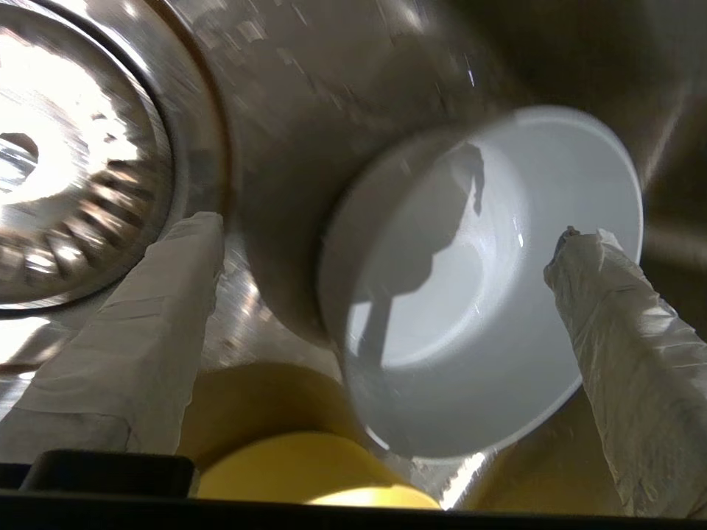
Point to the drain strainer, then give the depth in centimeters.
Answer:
[12, 154], 12.7 centimeters

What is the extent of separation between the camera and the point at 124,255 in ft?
0.482

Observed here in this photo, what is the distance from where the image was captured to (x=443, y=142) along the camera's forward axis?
183 mm

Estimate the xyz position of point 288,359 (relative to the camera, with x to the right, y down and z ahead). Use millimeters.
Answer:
(-25, 37, 183)

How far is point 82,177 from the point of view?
136mm

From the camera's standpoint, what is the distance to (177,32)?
135mm

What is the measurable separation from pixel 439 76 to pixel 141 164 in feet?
0.359

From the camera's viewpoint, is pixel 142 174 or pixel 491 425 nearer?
pixel 142 174

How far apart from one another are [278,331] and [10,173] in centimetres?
9.8

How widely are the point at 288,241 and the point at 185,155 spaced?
45 millimetres

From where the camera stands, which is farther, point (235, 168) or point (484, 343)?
point (484, 343)

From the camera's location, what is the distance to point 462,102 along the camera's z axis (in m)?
0.184

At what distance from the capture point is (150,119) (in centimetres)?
13.9

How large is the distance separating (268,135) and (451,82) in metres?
0.074

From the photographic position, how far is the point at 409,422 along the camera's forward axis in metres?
0.194

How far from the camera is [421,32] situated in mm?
167

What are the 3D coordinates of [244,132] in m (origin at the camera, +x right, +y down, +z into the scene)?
(-0.035, -0.042, 0.151)

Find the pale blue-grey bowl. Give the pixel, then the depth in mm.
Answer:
(482, 294), 214 mm

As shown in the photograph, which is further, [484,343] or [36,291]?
[484,343]
